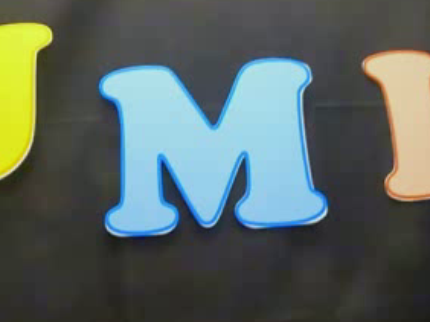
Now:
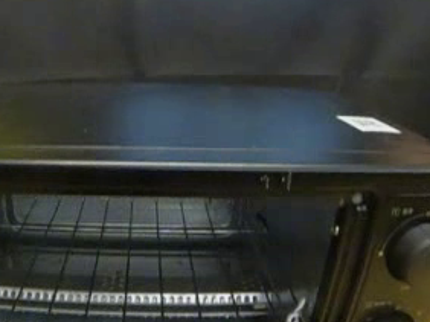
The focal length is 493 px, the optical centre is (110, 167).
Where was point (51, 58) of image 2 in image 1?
[46, 315]
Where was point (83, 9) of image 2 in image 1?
[75, 271]
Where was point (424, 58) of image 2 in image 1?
[396, 284]
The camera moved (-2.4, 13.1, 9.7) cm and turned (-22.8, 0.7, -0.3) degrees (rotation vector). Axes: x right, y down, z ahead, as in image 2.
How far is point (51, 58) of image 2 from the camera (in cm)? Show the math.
Match in image 1: (46, 315)
Lens distortion: too large to triangulate
Depth ≈ 65.4 cm
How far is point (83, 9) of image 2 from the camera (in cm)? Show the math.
Match in image 1: (75, 271)
Lens distortion: too large to triangulate
Depth ≈ 63.3 cm
